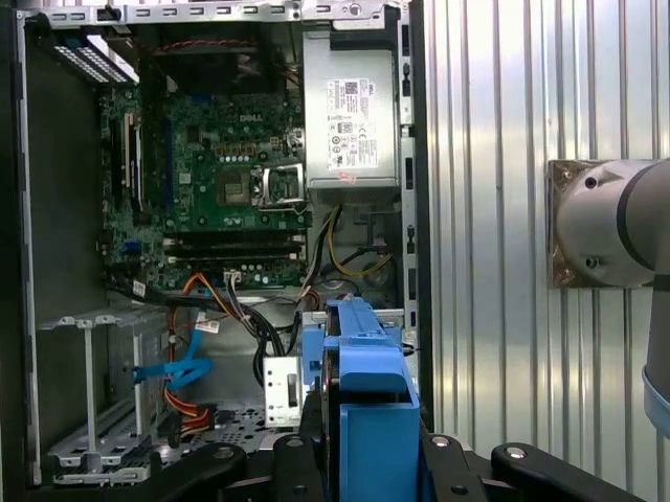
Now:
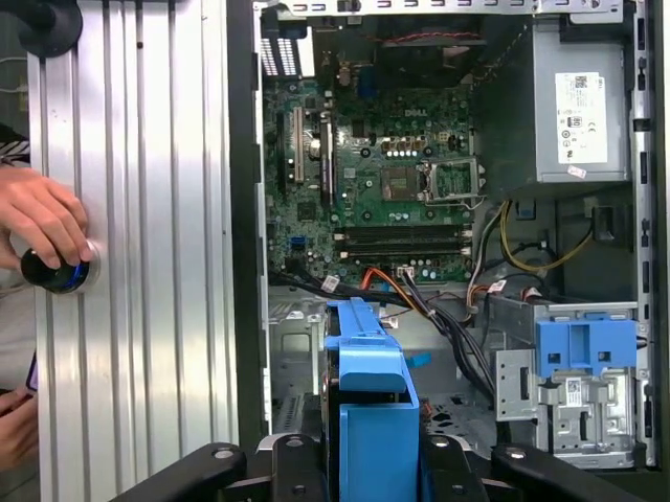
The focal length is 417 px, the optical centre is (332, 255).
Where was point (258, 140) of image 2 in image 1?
[23, 149]
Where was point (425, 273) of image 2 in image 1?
[257, 278]
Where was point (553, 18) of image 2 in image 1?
[322, 24]
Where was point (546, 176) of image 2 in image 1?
[317, 182]
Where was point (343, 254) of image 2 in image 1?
[171, 259]
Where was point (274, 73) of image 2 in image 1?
[104, 80]
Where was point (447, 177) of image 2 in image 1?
[282, 181]
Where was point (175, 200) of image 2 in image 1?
hidden
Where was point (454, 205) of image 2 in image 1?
[287, 210]
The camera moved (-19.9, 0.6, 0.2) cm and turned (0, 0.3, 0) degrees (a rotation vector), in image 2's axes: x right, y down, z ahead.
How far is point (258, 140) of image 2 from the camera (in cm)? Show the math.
In image 1: (23, 149)
Lens distortion: small
Corrected for the turn = (23, 149) rotated by (0, -0.3, 0) degrees = (20, 149)
Parallax in x = 20 − 258 = -238 px
Pixels from centre = 20 − 332 = -312 px
Depth = (focal length × move right − pixels from centre × move ahead) / parallax = (417 × (-19.9) − (-312) × 0.2) / (-238) = (-8298.3 − (-62.4)) / (-238) = -8235.9 / (-238) = 34.6 cm
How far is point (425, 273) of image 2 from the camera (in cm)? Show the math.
In image 1: (257, 278)
Lens distortion: small
Corrected for the turn = (257, 278) rotated by (0, -0.3, 0) degrees = (255, 278)
Parallax in x = 255 − 425 = -170 px
Pixels from centre = 255 − 332 = -77 px
Depth = (focal length × move right − pixels from centre × move ahead) / parallax = (417 × (-19.9) − (-77) × 0.2) / (-170) = (-8298.3 − (-15.4)) / (-170) = -8282.9 / (-170) = 48.7 cm
